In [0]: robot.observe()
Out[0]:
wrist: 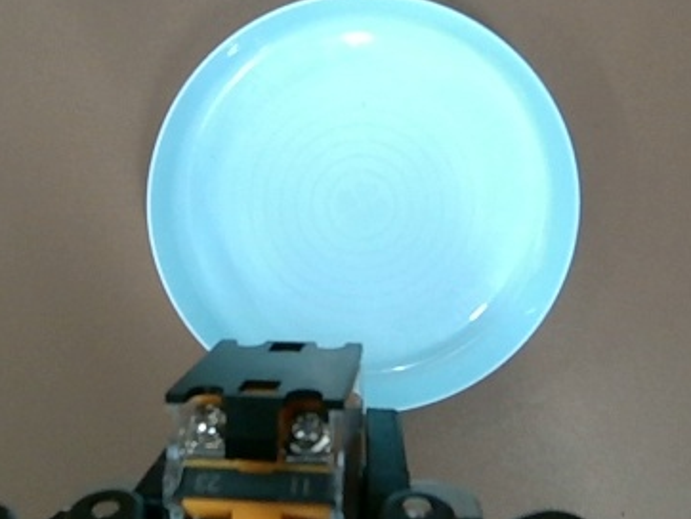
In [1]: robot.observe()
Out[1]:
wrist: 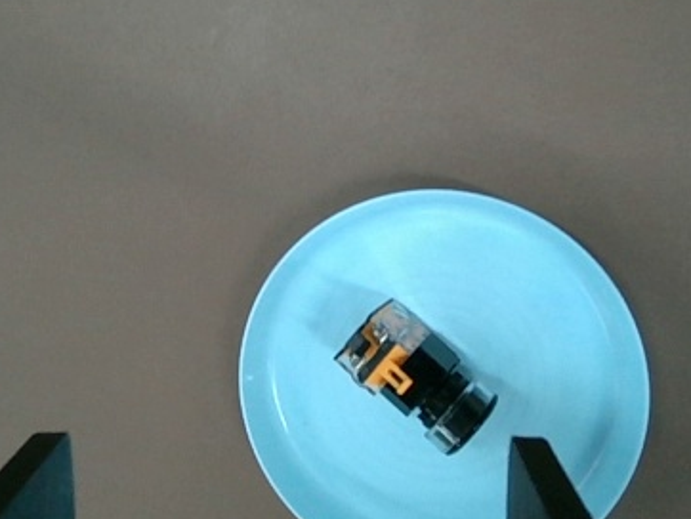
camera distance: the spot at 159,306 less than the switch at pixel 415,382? No.
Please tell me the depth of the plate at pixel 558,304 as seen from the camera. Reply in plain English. The range from the camera to the plate at pixel 558,304 is 33.9 centimeters.
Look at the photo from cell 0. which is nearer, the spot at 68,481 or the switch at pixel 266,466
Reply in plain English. From the camera's viewpoint, the closer of the spot at 68,481 and the switch at pixel 266,466 is the switch at pixel 266,466.
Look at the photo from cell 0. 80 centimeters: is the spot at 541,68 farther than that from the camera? No.
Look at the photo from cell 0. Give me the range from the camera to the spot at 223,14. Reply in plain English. The spot at 223,14 has a depth from the camera of 31.2 centimeters.
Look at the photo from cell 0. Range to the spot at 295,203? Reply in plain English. As far as I can tell, the spot at 295,203 is 33.1 centimeters from the camera.
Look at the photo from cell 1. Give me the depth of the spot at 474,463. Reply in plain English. The z-distance from the camera to the spot at 474,463 is 36.2 centimeters.
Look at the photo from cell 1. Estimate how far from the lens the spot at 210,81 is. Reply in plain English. The spot at 210,81 has a depth from the camera of 35.7 centimeters.
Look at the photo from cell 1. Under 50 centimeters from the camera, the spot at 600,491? Yes.
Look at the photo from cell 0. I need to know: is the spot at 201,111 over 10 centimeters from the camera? Yes.
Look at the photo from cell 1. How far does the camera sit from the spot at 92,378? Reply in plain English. From the lens, the spot at 92,378 is about 39.5 centimeters away.
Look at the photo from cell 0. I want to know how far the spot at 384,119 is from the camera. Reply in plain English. The spot at 384,119 sits 32.2 centimeters from the camera.
